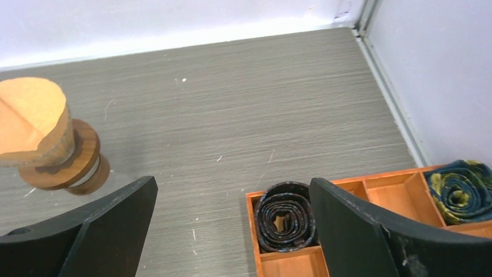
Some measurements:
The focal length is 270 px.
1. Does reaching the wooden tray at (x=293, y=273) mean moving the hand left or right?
right
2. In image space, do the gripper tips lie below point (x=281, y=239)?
no
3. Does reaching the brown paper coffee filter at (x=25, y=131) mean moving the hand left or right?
left
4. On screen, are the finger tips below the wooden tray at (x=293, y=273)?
no
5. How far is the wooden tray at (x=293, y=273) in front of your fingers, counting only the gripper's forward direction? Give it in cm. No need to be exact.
3
